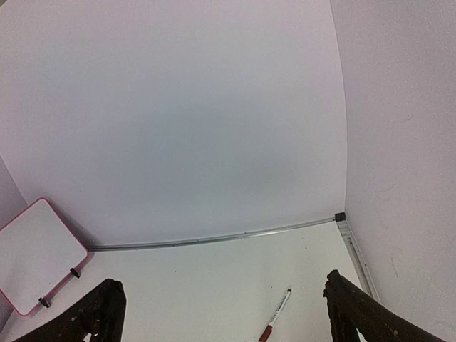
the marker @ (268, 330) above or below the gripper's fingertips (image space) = below
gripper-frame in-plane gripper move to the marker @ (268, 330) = right 91 millimetres / down 393 millimetres
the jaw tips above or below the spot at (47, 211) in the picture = below
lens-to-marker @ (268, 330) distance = 425 millimetres
